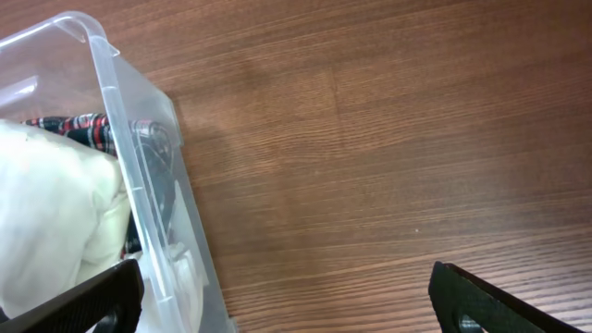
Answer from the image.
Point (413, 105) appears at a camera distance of 0.326 m.
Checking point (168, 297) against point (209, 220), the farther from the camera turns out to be point (209, 220).
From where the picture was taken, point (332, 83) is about 0.339 m away.
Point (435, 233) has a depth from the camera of 0.310 m.
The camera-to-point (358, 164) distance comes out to 0.327 m.
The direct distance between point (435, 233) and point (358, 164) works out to 0.107 m.
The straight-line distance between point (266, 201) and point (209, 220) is 0.070 m.
